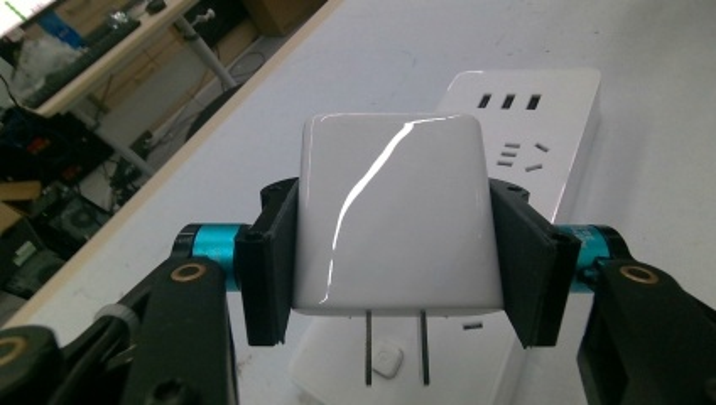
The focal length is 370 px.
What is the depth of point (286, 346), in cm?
21.0
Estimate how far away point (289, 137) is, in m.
0.344
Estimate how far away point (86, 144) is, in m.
2.296
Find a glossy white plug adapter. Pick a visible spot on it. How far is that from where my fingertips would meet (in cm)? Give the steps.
Where the fingertips would meet: pixel (389, 226), depth ≈ 11.4 cm
Glossy white plug adapter: pixel (395, 250), depth ≈ 8.8 cm
Ahead = object depth - fingertip depth = 8.8 - 11.4 = -2.6 cm
Right of the fingertips ≈ -0.1 cm
Down from the fingertips ≈ 0.4 cm
Distance = sqrt(ahead^2 + right^2 + down^2) = sqrt((-2.6)^2 + (-0.1)^2 + 0.4^2) = 2.6 cm
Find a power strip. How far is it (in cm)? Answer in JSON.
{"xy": [532, 105], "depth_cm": 20.4}
